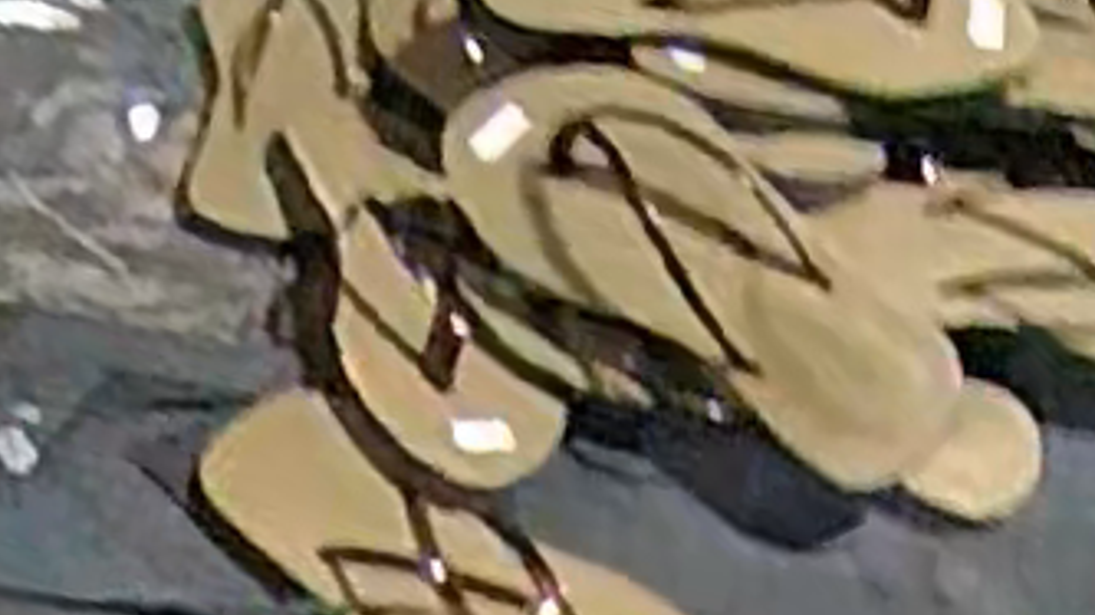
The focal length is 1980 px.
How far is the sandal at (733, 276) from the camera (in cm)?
78.6
